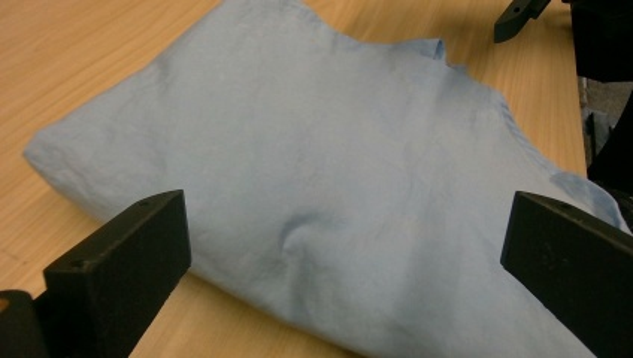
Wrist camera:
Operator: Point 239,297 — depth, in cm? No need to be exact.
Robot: 14
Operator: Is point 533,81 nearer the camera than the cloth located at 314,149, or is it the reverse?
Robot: cloth located at 314,149
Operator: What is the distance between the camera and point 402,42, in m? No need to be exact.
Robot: 0.29
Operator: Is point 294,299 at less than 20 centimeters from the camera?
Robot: Yes.
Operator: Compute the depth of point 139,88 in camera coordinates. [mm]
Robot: 174
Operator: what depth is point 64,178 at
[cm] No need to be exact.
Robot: 15
